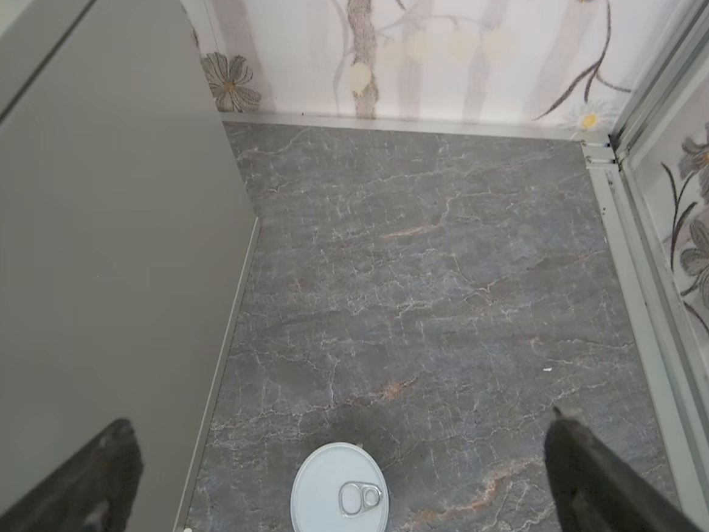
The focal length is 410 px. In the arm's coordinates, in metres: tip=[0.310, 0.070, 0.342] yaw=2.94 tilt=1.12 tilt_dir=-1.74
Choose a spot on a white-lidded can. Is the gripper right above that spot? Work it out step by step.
White-lidded can: at (340, 501)
Where the gripper would land: (362, 515)
Gap right in the picture: about -0.017 m
Gap up in the picture: about 0.009 m
Picture right, in the arm's axes = (cos(yaw), sin(yaw)) = (cos(2.94), sin(2.94)) = (-0.980, 0.200)
Picture up, in the arm's axes = (-sin(yaw), cos(yaw)) = (-0.200, -0.980)
Move = gap right * picture right + gap up * picture up = -0.017 * (-0.980, 0.200) + 0.009 * (-0.200, -0.980) = (0.015, -0.012) m
New position = tip + move = (0.310, 0.070) + (0.015, -0.012) = (0.325, 0.058) m
Length of the move = sqrt(0.015^2 + (-0.012)^2) = 0.019 m
Lined up (within 0.02 m)? 0.019 < 0.02, so yes
